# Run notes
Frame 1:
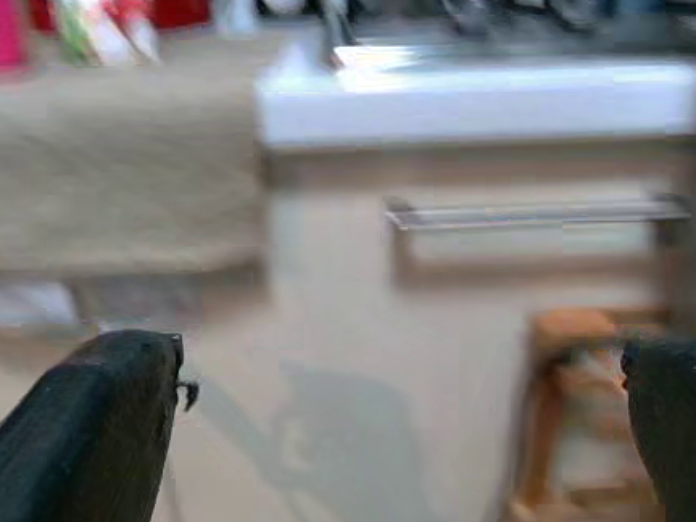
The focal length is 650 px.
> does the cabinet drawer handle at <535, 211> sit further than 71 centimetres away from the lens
no
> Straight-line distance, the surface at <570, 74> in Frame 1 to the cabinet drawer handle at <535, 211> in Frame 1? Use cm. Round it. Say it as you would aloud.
nine centimetres
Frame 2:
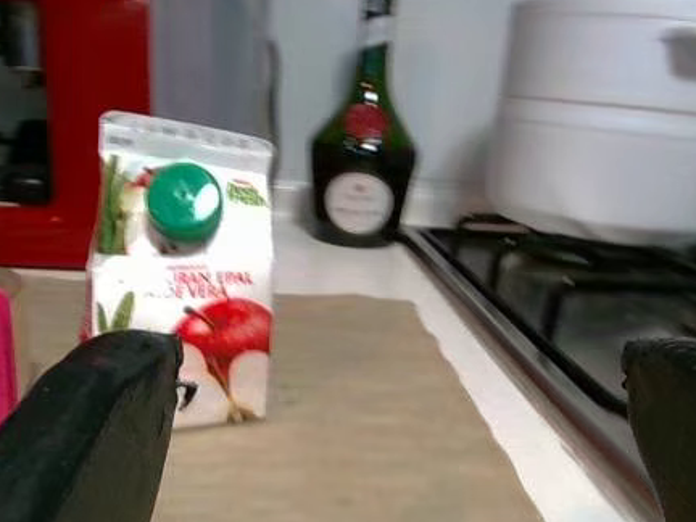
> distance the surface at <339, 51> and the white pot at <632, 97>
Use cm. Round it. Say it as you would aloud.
thirty centimetres
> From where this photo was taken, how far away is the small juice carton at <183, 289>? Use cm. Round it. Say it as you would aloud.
twenty-four centimetres
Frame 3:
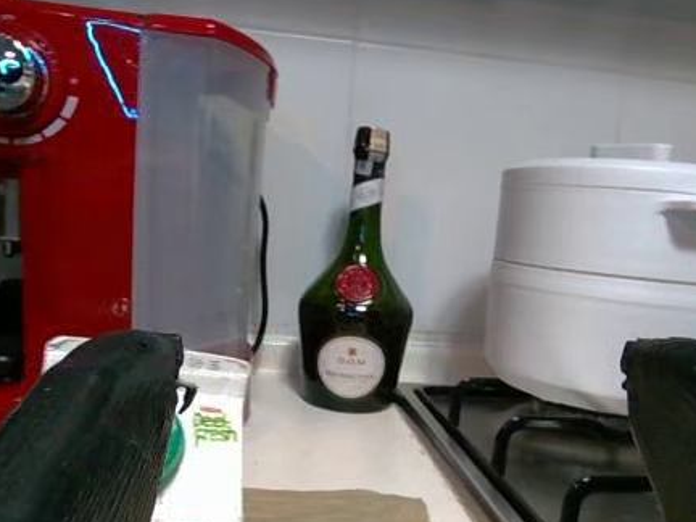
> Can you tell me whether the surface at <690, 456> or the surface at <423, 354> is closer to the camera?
the surface at <690, 456>
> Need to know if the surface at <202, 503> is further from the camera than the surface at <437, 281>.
no
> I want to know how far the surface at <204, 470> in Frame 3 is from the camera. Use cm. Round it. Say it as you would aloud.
twenty-one centimetres
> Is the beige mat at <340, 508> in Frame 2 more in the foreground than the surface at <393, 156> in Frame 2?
yes
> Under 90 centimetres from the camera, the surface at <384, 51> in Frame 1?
yes
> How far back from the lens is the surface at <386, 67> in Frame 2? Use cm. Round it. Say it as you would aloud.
fifty-eight centimetres
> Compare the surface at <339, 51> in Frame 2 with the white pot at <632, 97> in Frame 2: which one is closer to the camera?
the white pot at <632, 97> in Frame 2
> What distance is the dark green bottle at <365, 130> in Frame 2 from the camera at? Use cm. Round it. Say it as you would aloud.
fifty-seven centimetres
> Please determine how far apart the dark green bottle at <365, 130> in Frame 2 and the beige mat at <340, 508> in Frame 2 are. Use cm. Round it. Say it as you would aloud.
forty centimetres
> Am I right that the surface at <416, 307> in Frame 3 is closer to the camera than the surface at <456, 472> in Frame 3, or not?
no
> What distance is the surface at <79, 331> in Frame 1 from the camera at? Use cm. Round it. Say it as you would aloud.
forty-six centimetres
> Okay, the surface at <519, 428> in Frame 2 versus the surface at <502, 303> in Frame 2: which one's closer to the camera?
the surface at <519, 428> in Frame 2
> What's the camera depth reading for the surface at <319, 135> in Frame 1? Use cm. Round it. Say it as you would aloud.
forty centimetres
